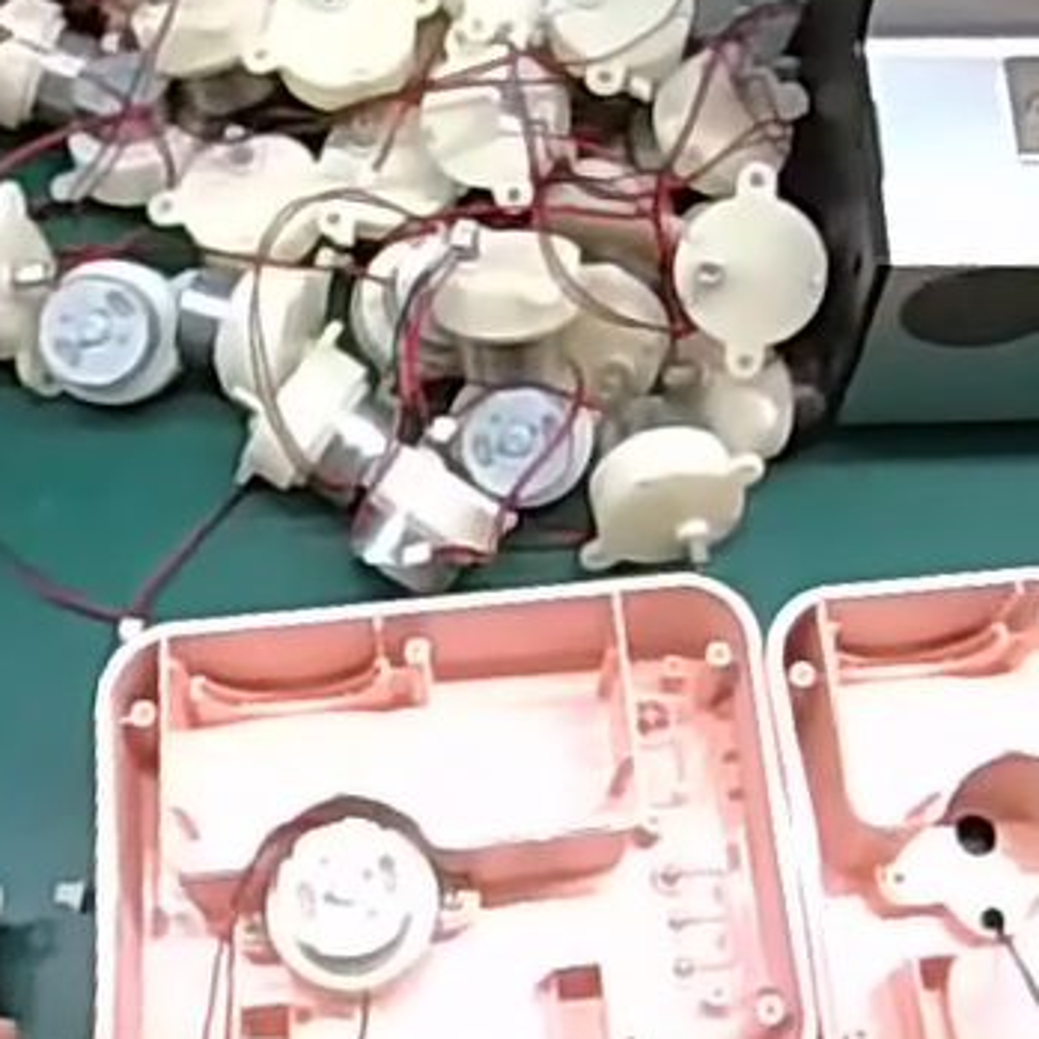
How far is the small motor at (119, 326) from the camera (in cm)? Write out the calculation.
Endpoints: (109, 259), (109, 409)
Actual span ≈ 3.4 cm
Span in the image = 409 - 259 = 150 px
Focal length ≈ 1880 px
Depth = focal length · actual span / span in the image = 1880 · 3.4 / 150 = 42.6 cm
